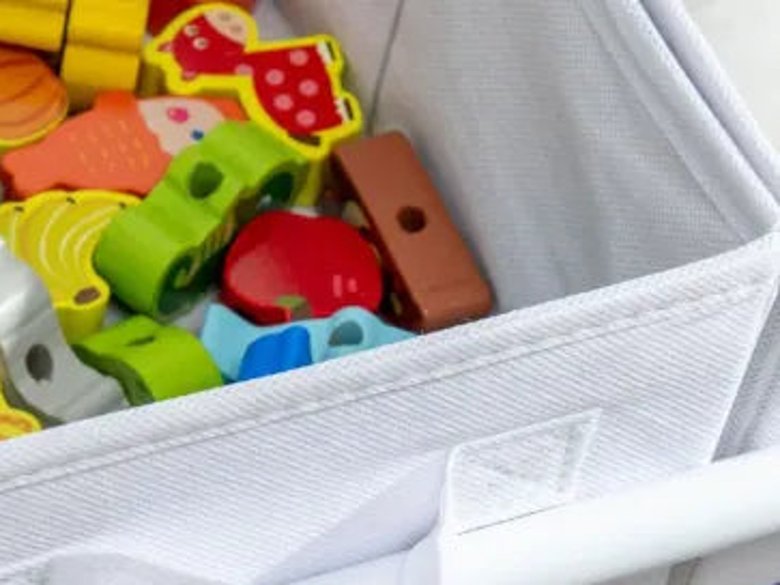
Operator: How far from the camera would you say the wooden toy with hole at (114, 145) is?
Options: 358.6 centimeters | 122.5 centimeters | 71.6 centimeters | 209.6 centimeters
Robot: 71.6 centimeters
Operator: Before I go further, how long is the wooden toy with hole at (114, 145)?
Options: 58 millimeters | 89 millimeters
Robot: 58 millimeters
